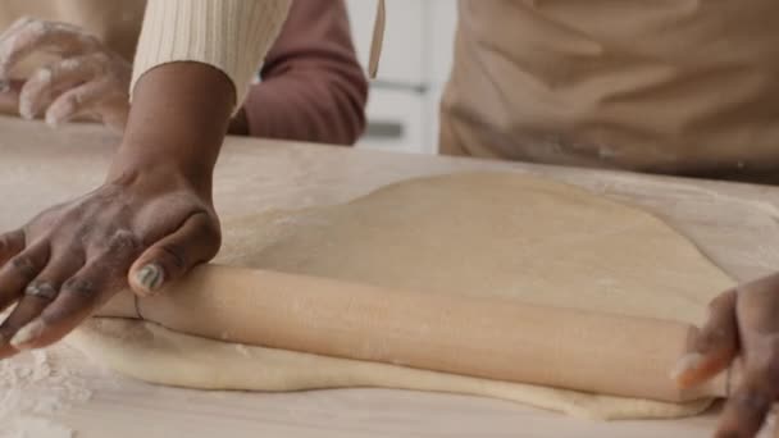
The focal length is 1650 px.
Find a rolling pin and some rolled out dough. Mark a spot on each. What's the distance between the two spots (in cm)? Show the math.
Rolling pin: at (432, 332), depth: about 107.5 cm
Rolled out dough: at (440, 260), depth: about 121.2 cm
Difference across the image: about 4.4 cm
Depth difference = 121.2 - 107.5 = 13.7 cm
Total distance = sqrt(difference across the image^2 + depth difference^2) = sqrt(4.4^2 + 13.7^2) = 14.4 cm
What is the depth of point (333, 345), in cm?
109.2
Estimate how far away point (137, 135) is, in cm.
121.6
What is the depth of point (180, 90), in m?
1.243
